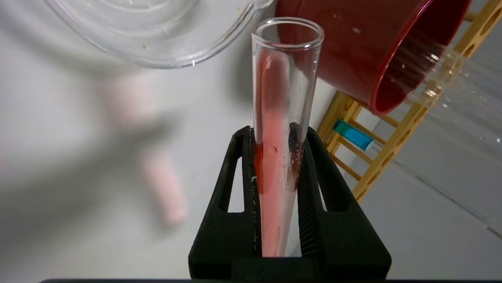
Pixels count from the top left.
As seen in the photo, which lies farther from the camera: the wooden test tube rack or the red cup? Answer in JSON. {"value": "wooden test tube rack"}
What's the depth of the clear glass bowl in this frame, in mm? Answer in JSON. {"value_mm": 137}
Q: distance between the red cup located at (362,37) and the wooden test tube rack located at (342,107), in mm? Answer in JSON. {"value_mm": 189}
